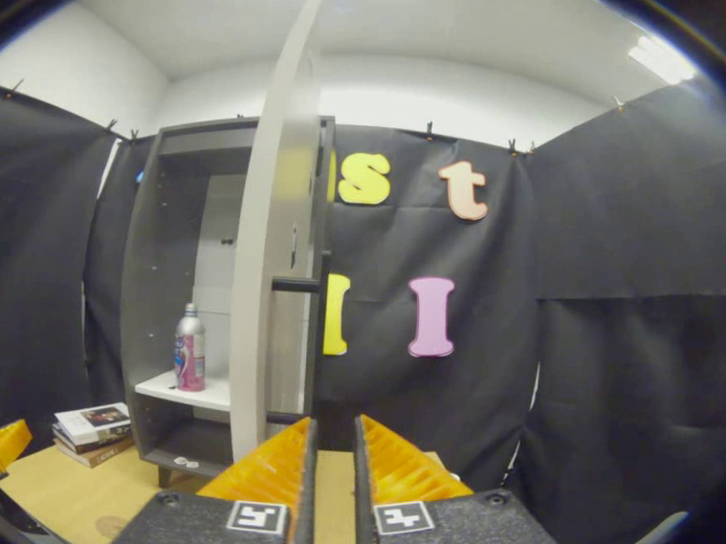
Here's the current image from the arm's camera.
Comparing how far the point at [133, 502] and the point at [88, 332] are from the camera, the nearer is the point at [133, 502].
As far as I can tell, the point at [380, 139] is 119.9cm from the camera.
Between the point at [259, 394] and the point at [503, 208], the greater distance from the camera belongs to the point at [503, 208].
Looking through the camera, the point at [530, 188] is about 116.3cm away.
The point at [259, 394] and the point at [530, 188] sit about 138.5cm from each other.
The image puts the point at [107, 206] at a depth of 98.5cm.
